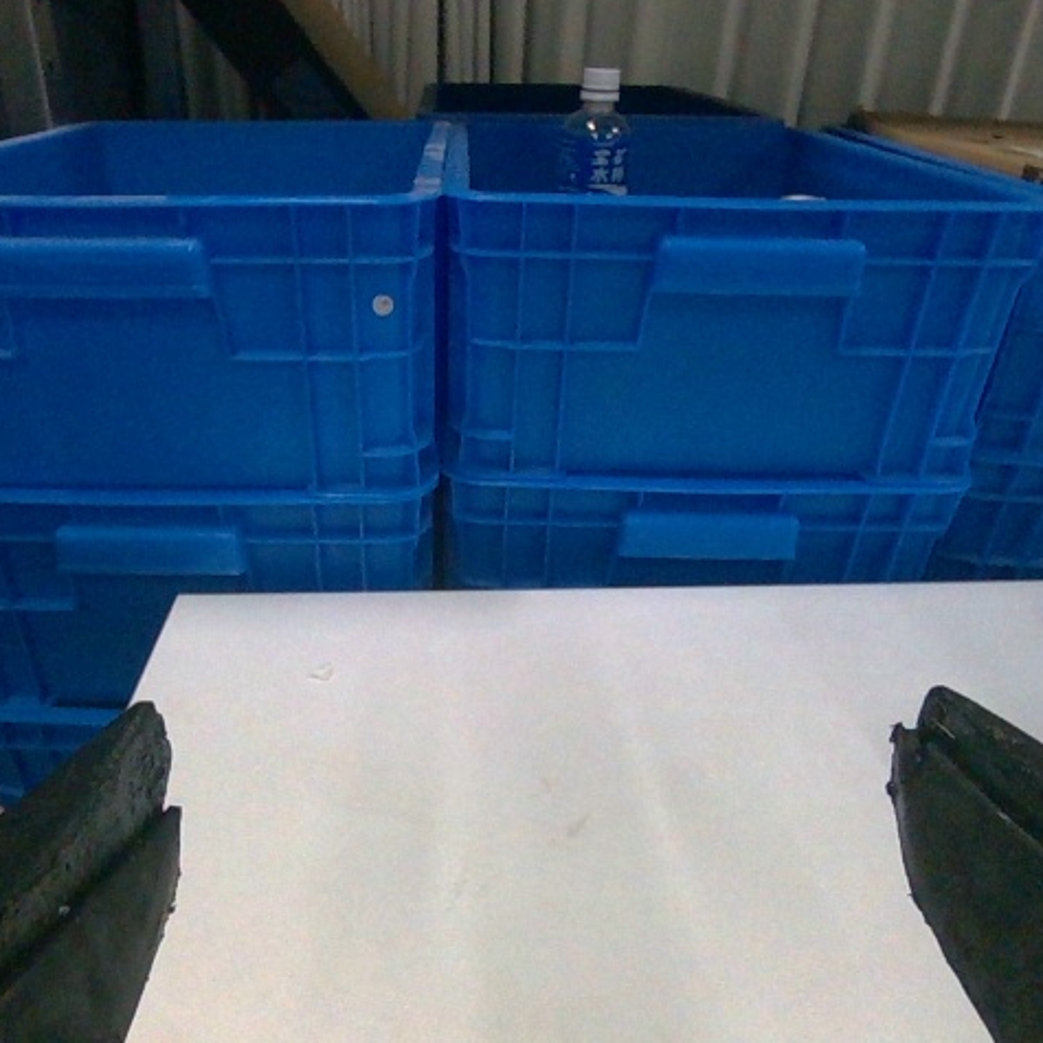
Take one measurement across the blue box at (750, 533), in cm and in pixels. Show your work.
True size ≈ 30.0 cm
Opposite edges: (449, 531), (941, 535)
Apparent size = √((941 − 449)² + (535 − 531)²) = 492 px
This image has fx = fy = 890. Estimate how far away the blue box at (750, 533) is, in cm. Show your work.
Depth = focal length × true size ÷ apparent size = 890 × 30.0 ÷ 492 = 54.3 cm
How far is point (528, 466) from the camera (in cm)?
51.4
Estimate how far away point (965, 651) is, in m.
0.47
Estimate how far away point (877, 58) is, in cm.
142.2
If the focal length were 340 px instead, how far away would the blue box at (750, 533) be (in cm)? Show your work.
Depth = focal length × true size ÷ apparent size = 340 × 30.0 ÷ 492 = 20.7 cm
